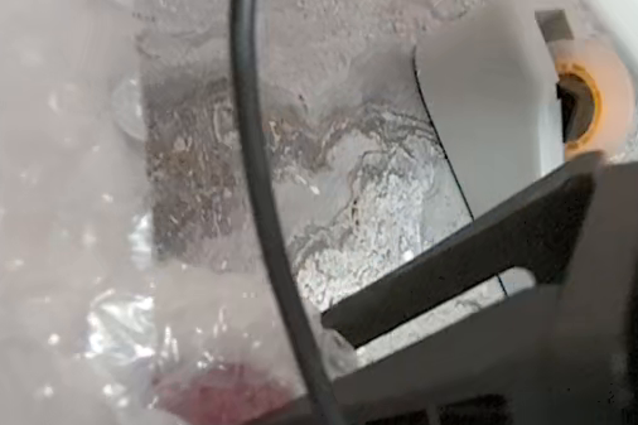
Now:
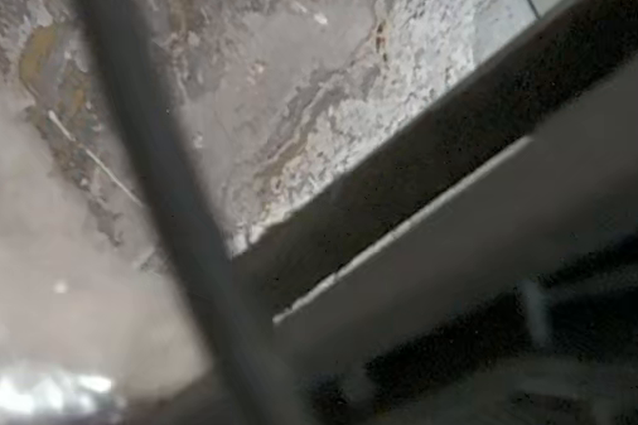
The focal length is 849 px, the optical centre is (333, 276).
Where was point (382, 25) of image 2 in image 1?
[357, 200]
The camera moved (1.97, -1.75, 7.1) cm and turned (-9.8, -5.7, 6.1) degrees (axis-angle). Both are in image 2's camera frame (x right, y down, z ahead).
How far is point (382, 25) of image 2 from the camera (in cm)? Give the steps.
In image 1: (357, 200)
Lens distortion: small, but non-square pixels can throw off triangulation
Depth by eye ≈ 22.3 cm
